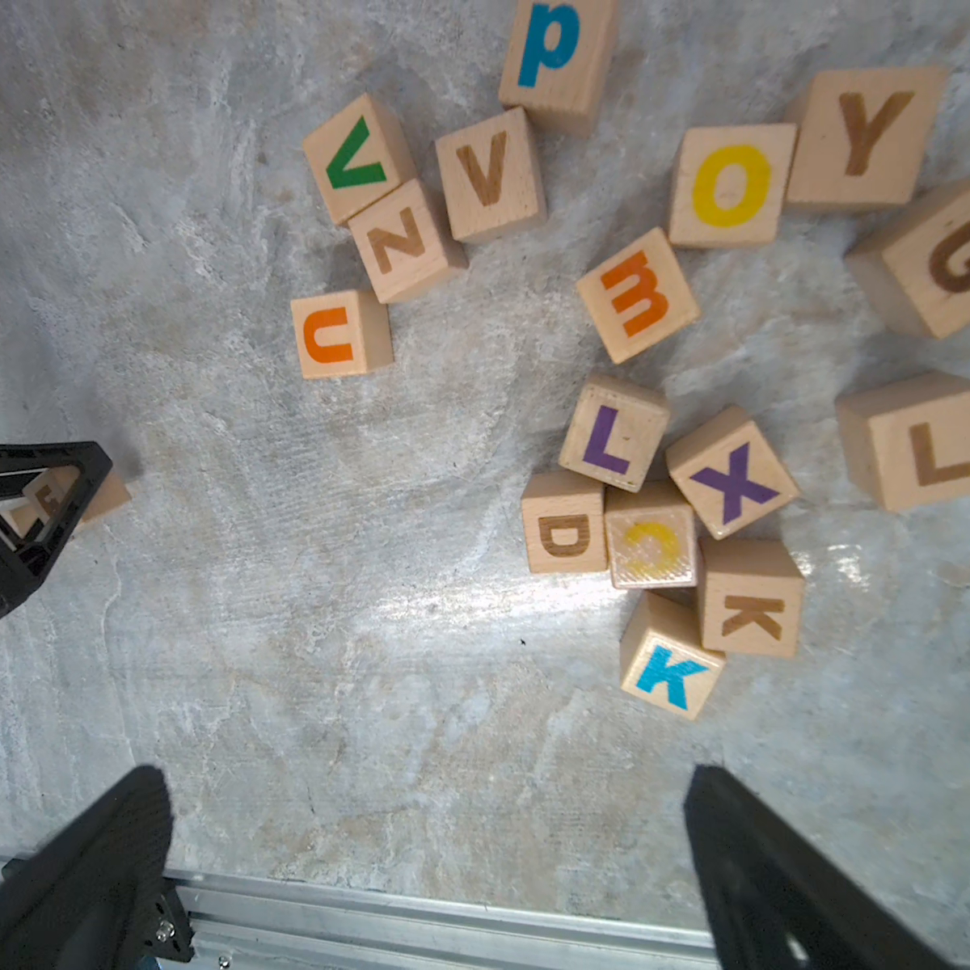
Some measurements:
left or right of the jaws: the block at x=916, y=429 Right.
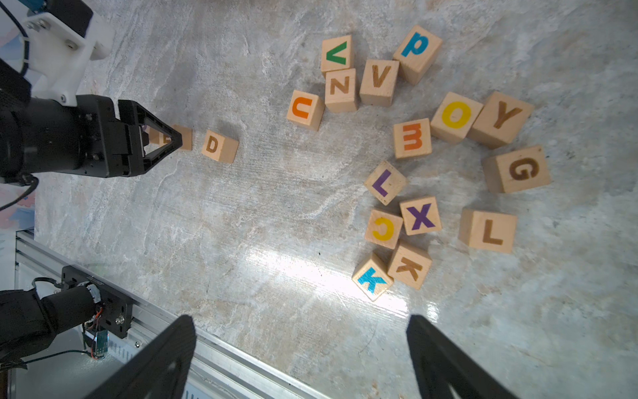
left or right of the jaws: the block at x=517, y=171 Right.
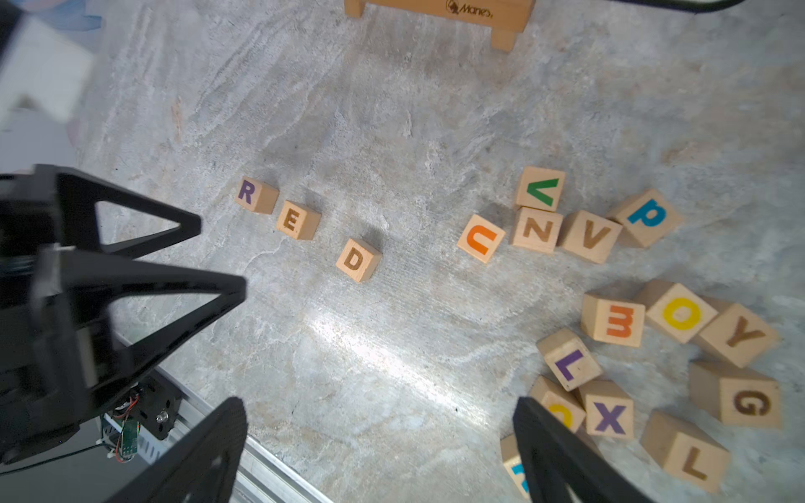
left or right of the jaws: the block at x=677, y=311 Right.
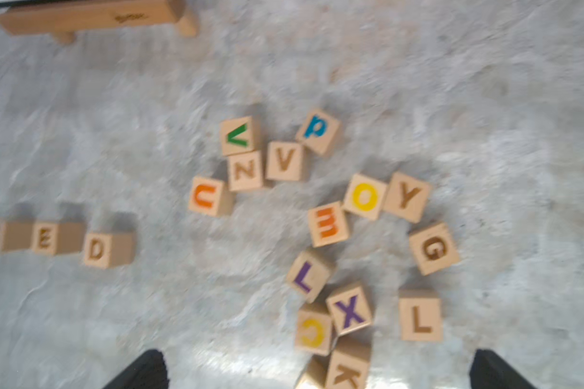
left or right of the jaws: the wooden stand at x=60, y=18 Left.
